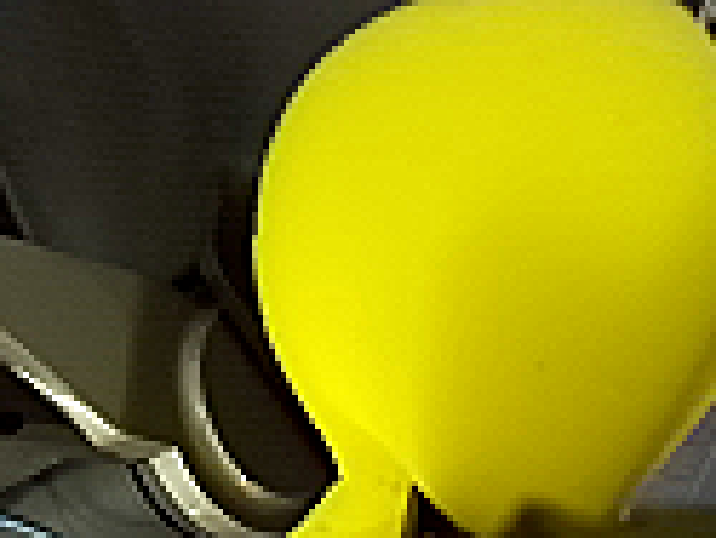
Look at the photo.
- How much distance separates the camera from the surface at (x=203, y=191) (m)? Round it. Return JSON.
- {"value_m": 0.29}
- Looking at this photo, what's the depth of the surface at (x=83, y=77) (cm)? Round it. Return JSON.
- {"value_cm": 33}
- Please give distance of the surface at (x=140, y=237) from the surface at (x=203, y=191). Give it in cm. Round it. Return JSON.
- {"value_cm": 7}
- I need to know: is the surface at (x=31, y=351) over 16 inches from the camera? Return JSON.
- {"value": false}
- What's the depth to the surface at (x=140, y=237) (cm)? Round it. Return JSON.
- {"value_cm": 33}
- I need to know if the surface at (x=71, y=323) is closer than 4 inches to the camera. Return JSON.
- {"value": false}
